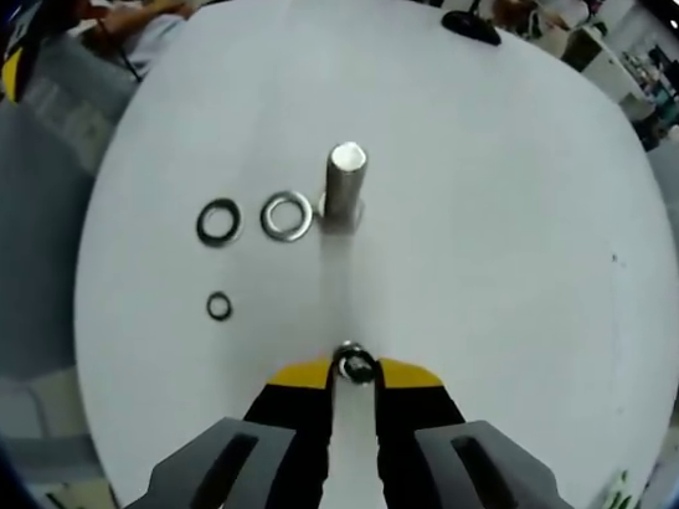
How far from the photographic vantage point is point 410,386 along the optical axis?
0.273 ft

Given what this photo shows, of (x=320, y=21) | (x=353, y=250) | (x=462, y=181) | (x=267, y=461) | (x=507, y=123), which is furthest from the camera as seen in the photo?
(x=320, y=21)

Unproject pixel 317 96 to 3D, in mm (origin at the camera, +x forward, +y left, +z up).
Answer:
(204, 21, 141)

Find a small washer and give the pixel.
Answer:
(351, 364)

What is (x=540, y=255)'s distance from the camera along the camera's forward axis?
0.18 m

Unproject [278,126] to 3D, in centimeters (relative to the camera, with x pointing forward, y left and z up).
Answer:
(19.2, 5.0, 10.4)

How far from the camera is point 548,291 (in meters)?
0.17

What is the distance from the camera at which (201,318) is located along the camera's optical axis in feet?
0.50

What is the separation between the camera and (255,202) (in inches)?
6.86

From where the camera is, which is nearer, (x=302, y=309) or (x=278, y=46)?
(x=302, y=309)

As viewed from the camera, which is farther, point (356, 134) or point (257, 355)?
point (356, 134)

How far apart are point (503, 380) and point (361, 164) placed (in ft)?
0.59

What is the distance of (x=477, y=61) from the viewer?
9.82 inches

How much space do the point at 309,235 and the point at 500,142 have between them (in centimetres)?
20.9

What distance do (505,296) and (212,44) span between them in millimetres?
421

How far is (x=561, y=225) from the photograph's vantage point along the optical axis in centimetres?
19.3

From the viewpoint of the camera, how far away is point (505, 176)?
0.20m

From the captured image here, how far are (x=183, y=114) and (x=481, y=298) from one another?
0.30 metres
